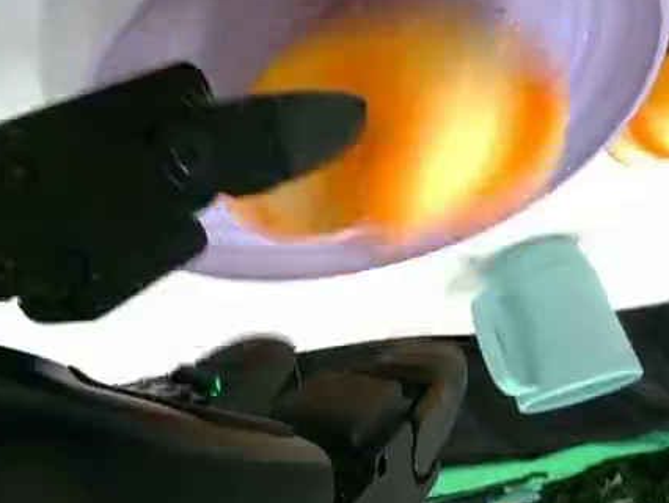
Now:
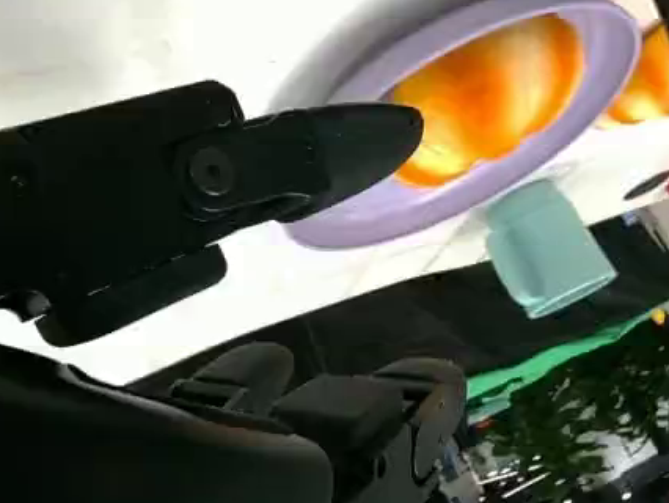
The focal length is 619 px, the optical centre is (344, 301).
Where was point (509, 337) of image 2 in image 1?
[528, 425]
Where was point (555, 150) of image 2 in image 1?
[552, 183]
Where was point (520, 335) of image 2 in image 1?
[542, 425]
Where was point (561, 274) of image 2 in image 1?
[565, 361]
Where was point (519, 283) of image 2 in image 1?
[504, 366]
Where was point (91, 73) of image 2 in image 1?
out of view
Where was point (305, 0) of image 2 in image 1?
out of view
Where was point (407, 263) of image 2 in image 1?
[384, 319]
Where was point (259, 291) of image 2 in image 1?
[171, 325]
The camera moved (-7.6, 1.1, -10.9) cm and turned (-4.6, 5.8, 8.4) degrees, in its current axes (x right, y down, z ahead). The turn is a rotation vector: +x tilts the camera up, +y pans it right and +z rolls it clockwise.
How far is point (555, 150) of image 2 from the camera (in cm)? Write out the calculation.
Match in image 1: (552, 183)
Lens distortion: small
Without the rotation = (552, 183) rotated by (4.6, -5.8, -8.4) degrees = (465, 110)
Parallax in x = 465 - 555 = -90 px
Pixels from centre = 465 - 344 = 121 px
Depth = (focal length * move right - pixels from centre * move ahead) / parallax = (619 * (-7.6) - 121 * (-10.9)) / (-90) = (-4704.4 - (-1318.9)) / (-90) = -3385.5 / (-90) = 37.6 cm
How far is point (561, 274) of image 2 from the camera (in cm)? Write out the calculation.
Match in image 1: (565, 361)
Lens distortion: small
Without the rotation = (565, 361) rotated by (4.6, -5.8, -8.4) degrees = (499, 283)
Parallax in x = 499 - 561 = -62 px
Pixels from centre = 499 - 344 = 155 px
Depth = (focal length * move right - pixels from centre * move ahead) / parallax = (619 * (-7.6) - 155 * (-10.9)) / (-62) = (-4704.4 - (-1689.5)) / (-62) = -3014.9 / (-62) = 48.6 cm
